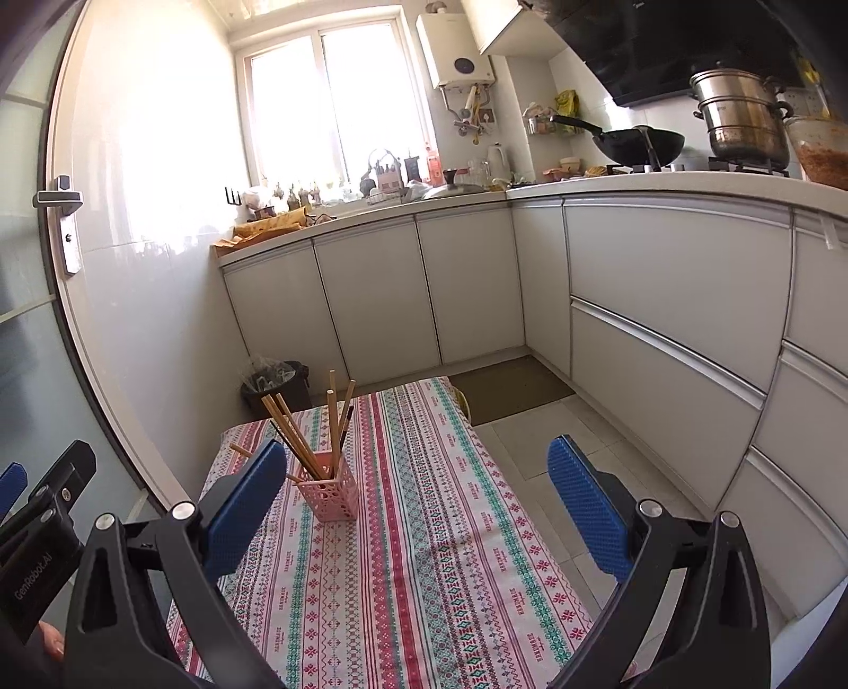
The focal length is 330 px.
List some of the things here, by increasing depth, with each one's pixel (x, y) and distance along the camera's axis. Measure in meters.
1. pink plastic basket: [336, 498], 0.455 m
2. black wok: [641, 145], 0.620 m
3. black trash can: [295, 393], 1.111 m
4. metal pot lid: [446, 191], 1.287 m
5. brown floor mat: [501, 390], 1.307 m
6. orange bottle: [434, 167], 1.612 m

